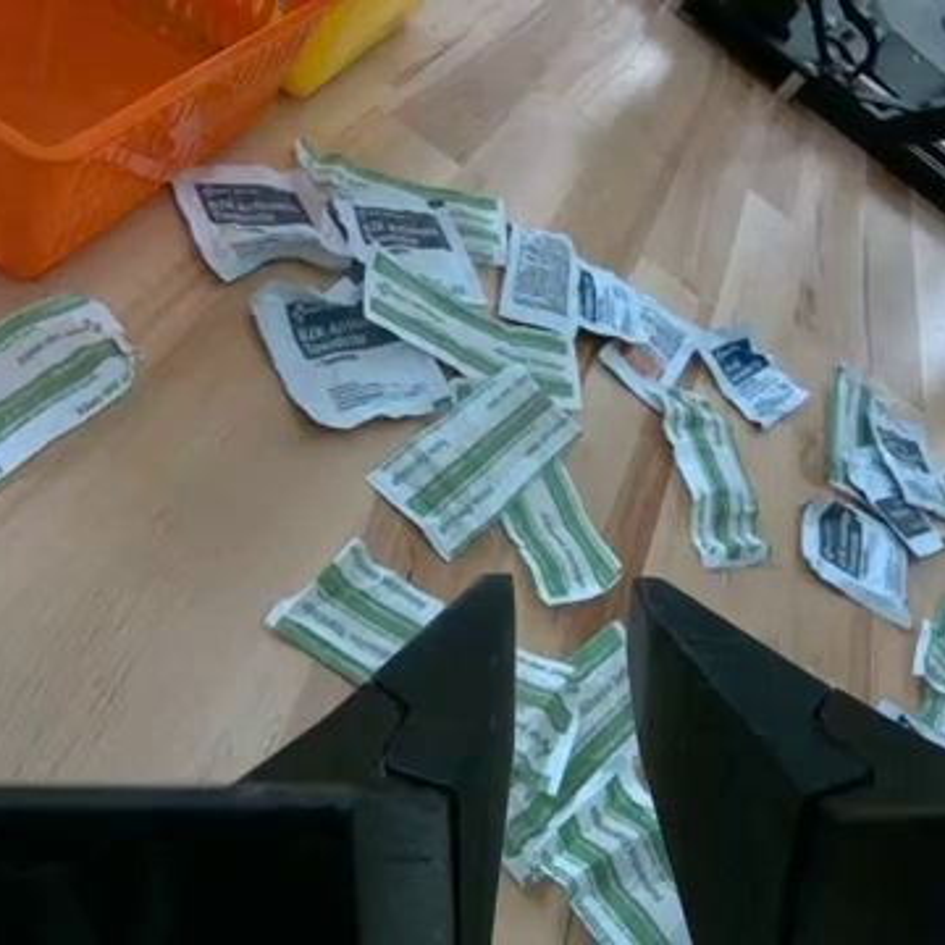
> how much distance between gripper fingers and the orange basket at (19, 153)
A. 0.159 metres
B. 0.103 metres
A
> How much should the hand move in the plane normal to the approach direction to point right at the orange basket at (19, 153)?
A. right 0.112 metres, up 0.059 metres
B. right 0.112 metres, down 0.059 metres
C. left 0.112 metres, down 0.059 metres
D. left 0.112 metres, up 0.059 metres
D
